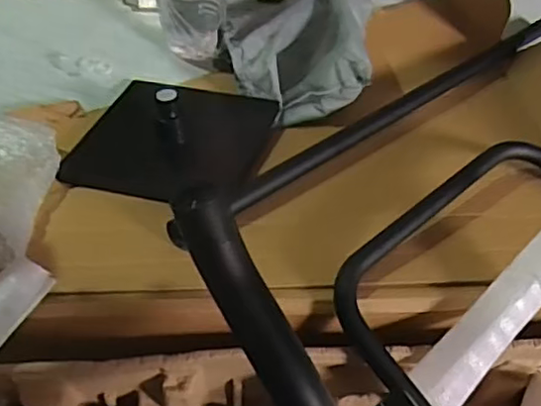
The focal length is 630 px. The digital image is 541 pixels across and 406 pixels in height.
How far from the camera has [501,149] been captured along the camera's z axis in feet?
2.179

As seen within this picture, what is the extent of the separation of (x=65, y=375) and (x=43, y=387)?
0.073 ft

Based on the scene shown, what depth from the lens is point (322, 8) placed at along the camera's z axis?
2.835 feet

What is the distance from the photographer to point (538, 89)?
801mm

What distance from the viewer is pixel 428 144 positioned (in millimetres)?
756

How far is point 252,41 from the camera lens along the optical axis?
78.1 centimetres

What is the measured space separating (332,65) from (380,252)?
0.866 ft

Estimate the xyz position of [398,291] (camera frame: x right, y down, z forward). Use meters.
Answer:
(0.114, 0.079, 0.557)

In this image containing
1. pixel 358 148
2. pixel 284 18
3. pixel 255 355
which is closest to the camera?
pixel 255 355

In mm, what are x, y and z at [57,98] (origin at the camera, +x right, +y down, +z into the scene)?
(-271, -133, 814)

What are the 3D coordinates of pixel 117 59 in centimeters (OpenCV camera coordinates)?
(-21.4, -20.0, 89.1)

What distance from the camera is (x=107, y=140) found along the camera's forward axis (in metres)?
0.731

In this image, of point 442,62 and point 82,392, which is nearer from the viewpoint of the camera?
point 82,392

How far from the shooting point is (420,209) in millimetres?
597

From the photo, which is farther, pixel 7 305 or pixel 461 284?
pixel 461 284

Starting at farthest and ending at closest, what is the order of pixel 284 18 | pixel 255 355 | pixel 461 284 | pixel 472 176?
pixel 284 18 → pixel 472 176 → pixel 461 284 → pixel 255 355

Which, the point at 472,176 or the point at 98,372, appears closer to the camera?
the point at 98,372

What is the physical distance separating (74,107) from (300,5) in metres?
0.320

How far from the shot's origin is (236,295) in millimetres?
263

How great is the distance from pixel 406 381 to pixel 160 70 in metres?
0.573

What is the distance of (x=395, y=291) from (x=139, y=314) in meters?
0.224

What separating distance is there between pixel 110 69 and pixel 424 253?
1.648 ft

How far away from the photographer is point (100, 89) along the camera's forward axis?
2.719 ft
